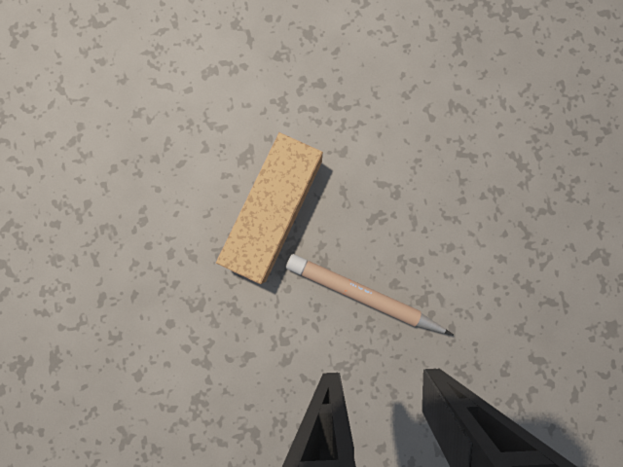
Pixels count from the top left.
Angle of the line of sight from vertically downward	5°
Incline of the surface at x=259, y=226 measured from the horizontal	0°
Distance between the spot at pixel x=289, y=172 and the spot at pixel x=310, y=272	6.3 cm
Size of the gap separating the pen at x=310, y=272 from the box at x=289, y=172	0.8 cm
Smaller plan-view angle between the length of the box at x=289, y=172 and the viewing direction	26°
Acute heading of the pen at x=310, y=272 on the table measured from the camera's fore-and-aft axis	65°
